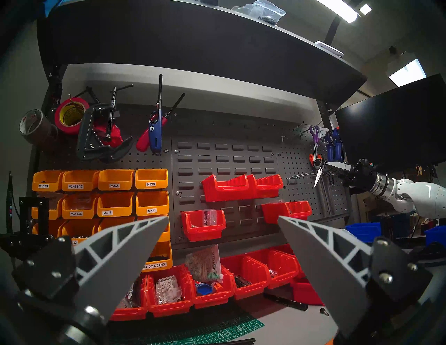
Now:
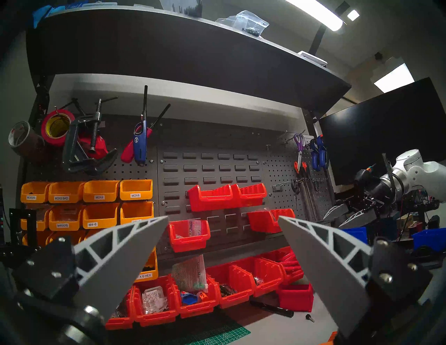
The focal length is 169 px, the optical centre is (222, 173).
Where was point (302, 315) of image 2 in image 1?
[317, 309]
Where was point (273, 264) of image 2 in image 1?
[288, 257]
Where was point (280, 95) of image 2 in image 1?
[296, 85]
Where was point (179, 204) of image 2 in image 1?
[193, 194]
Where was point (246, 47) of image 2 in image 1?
[263, 35]
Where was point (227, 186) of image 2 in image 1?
[243, 176]
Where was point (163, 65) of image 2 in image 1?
[177, 54]
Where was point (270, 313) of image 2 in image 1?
[284, 306]
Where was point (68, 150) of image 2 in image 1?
[83, 138]
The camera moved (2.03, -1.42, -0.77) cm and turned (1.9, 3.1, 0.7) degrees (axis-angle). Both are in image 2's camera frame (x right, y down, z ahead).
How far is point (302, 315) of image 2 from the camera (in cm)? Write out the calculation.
Match in image 1: (317, 309)
Lens distortion: too large to triangulate
Depth ~ 41.8 cm
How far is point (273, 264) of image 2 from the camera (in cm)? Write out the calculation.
Match in image 1: (288, 257)
Lens distortion: too large to triangulate
Depth ~ 50.8 cm
